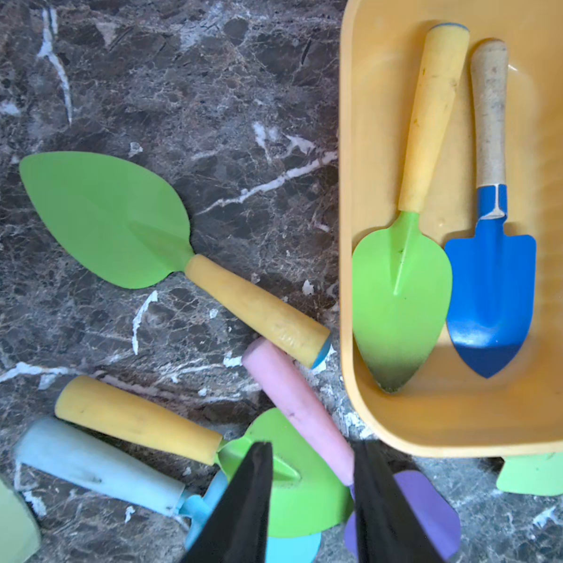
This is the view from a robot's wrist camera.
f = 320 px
The off-center distance of the leaf-bladed shovel at pixel [107, 219] from the gripper centerline is 5 inches left.
The off-center distance of the blue shovel at pixel [489, 292] from the gripper centerline is 5 inches right.
Relative to my fingers, the green shovel at pixel [401, 292] is on my right.
The remaining forward travel before the fingers are even with the leaf-bladed shovel at pixel [107, 219] is 5 inches.
To aim directly at the leaf-bladed shovel at pixel [107, 219], the end effector must shift, in its own camera frame, up.
